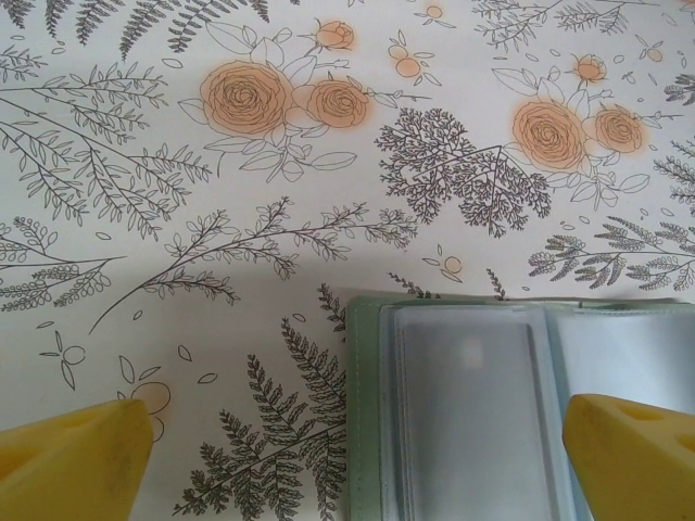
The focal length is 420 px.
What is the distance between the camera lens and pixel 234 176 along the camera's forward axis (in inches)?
6.89

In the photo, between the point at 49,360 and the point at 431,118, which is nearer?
the point at 49,360

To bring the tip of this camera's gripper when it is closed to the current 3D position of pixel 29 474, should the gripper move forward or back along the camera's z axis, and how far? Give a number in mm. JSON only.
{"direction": "back", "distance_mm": 32}

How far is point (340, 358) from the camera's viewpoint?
0.160 m

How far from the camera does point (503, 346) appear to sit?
0.526ft

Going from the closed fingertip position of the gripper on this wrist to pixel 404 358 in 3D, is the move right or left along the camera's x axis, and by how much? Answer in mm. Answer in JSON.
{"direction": "right", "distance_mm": 18}

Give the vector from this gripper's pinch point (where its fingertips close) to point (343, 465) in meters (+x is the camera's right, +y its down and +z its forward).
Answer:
(-0.004, 0.038, 0.055)

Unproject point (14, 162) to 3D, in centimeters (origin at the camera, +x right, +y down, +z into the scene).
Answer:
(-13.0, -3.8, 16.2)

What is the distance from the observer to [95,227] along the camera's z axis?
0.159 metres

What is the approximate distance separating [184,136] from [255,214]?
46 mm

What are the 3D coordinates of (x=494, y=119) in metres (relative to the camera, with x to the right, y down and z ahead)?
(0.070, -0.069, 0.207)

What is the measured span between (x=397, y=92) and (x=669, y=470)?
0.180 m

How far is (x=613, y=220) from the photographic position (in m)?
0.200

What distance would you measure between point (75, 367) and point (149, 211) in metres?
0.062

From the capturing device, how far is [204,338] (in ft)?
0.504

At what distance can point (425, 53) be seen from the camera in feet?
0.696

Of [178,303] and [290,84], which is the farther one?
[290,84]

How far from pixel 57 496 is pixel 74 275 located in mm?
107

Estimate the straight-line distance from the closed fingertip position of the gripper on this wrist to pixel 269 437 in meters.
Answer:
0.067

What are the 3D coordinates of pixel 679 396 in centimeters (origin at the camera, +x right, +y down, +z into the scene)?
(13.4, 5.5, 17.1)

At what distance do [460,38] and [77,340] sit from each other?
0.223 metres

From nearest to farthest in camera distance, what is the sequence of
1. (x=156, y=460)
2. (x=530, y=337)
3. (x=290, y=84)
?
(x=156, y=460)
(x=530, y=337)
(x=290, y=84)

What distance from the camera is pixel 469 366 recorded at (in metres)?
0.156

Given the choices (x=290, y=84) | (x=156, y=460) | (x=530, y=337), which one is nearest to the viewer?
(x=156, y=460)

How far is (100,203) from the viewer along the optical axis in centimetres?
16.2

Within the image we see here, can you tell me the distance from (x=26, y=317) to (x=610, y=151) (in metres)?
0.265

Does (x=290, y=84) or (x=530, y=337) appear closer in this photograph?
(x=530, y=337)
